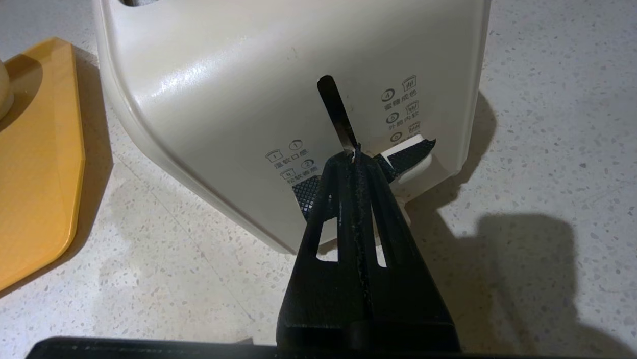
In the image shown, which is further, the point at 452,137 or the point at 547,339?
the point at 547,339

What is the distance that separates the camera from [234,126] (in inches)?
3.97

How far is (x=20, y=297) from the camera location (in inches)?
10.90

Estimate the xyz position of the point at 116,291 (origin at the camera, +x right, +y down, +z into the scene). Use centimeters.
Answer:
(-16.1, 8.9, 25.7)

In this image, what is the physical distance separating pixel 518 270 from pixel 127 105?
0.712 feet

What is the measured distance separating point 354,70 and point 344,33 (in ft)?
0.037

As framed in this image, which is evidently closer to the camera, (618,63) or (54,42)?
(618,63)

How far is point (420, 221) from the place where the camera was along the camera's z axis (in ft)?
0.723

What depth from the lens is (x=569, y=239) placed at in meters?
0.195

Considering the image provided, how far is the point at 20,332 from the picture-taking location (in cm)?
26.4

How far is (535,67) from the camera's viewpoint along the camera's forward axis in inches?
9.61

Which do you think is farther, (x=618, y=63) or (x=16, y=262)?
(x=16, y=262)

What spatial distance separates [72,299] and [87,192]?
97 millimetres

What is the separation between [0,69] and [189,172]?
0.416 m

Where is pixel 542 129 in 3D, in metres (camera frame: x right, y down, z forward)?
(0.155, -0.035, 0.225)

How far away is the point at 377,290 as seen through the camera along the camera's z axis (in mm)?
76

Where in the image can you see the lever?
[417,171]

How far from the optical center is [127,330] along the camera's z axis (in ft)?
0.795
